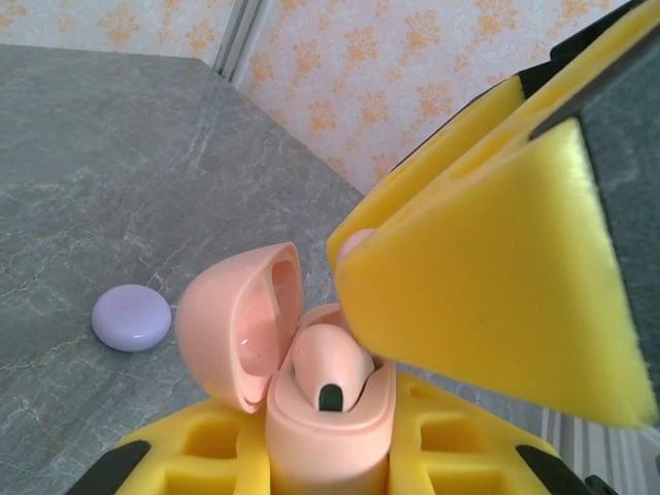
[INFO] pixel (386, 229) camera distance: 6 cm
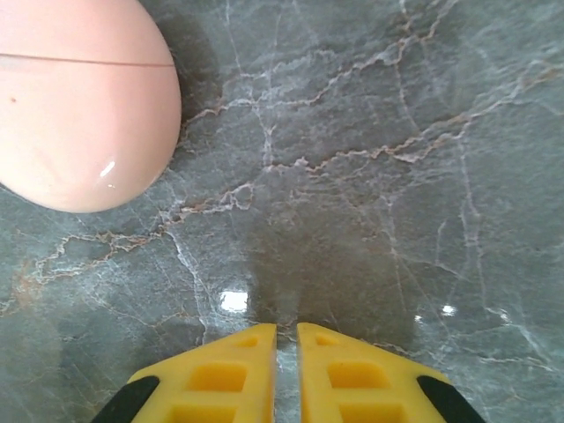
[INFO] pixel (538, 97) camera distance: 6 cm
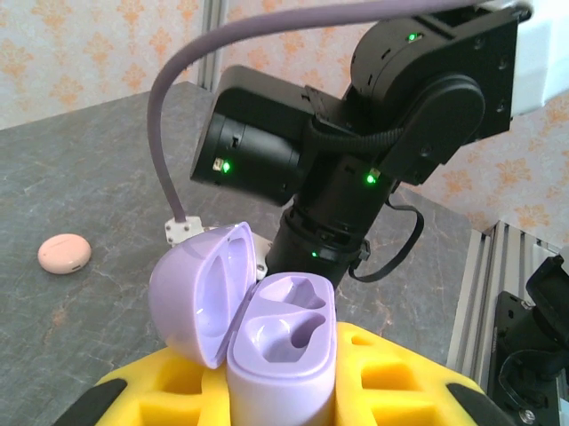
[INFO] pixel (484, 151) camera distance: 63 cm
